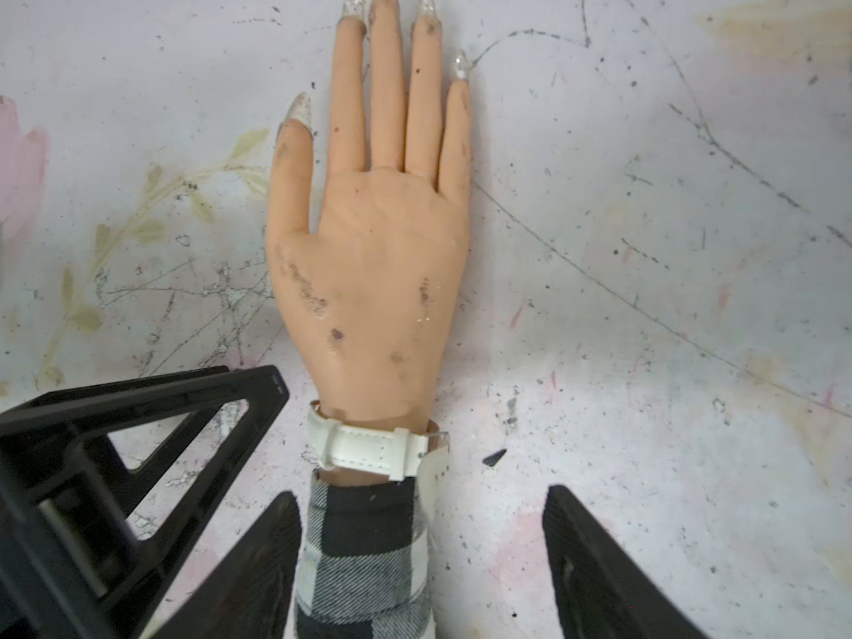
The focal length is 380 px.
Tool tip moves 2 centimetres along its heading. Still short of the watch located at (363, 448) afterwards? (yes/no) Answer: Yes
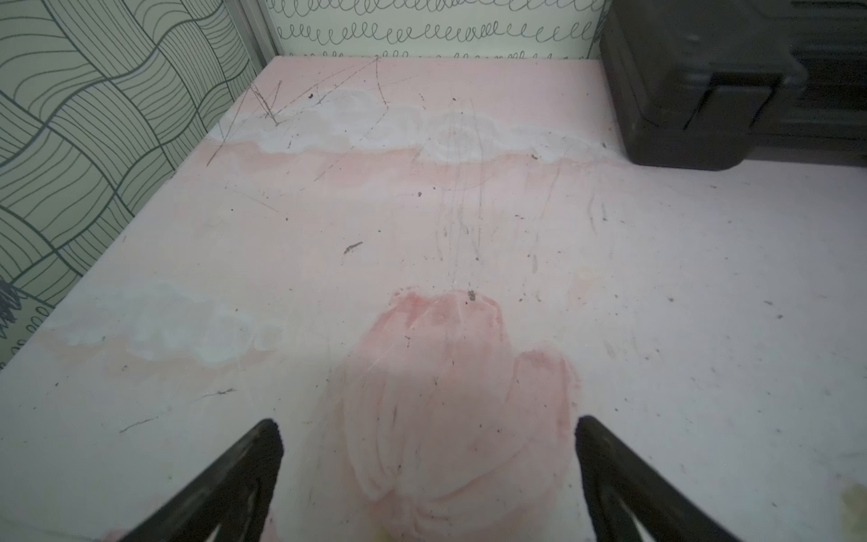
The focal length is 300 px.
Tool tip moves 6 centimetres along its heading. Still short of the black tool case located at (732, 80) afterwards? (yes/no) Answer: Yes
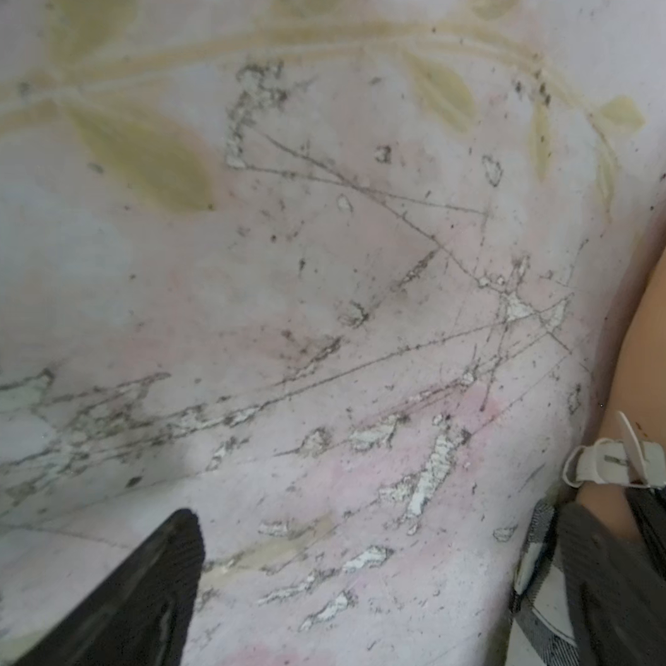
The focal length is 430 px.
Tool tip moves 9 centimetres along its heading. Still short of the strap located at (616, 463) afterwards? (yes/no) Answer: No
